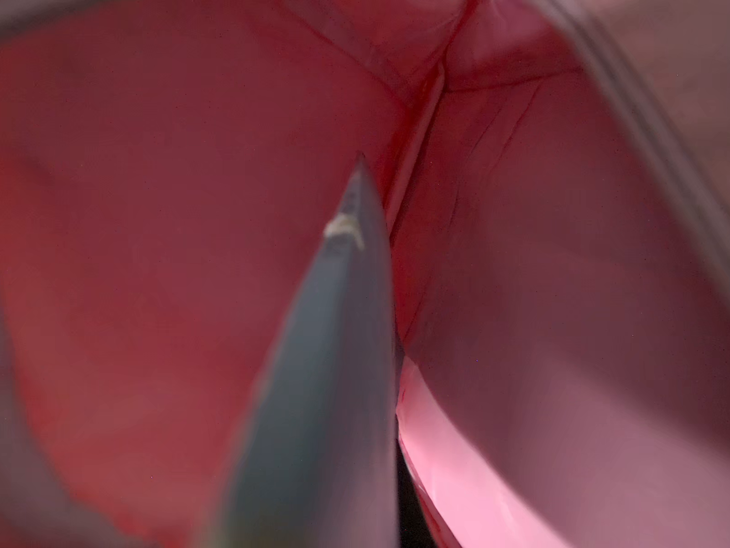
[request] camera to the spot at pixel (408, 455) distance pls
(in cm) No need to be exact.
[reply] 19 centimeters
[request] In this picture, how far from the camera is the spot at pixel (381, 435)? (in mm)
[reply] 81 millimeters
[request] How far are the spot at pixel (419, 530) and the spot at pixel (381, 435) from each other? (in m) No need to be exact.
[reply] 0.02 meters
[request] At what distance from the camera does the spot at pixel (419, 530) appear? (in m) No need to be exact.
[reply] 0.06 meters
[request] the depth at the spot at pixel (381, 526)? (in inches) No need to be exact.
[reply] 3 inches
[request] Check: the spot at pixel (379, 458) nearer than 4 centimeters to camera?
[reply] no
